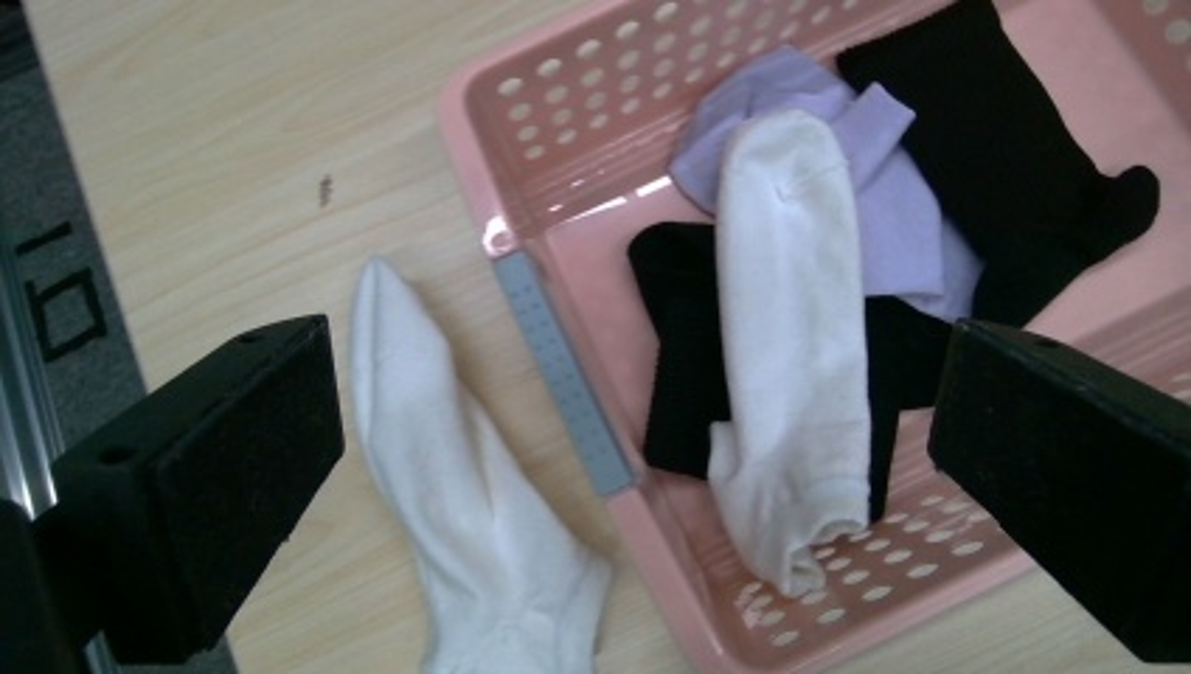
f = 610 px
**Question:** When the lilac cloth at (919, 265) is moved to the pink basket at (563, 113), does it go right or left in the photo?
(A) left
(B) right
**Answer:** (A) left

**Question:** At a 0.061 m opening, is the long white fabric sock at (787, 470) too wide for the gripper fingers?
(A) Yes
(B) No
**Answer:** (B) No

**Question:** Is the long white fabric sock positioned on the right or on the left of the pink basket at (563, 113), as seen in the image?
(A) left
(B) right
**Answer:** (B) right

**Question:** On the screen, to get to the long white fabric sock, which vertical direction does the lilac cloth at (919, 265) need to take?
(A) down
(B) up
**Answer:** (A) down

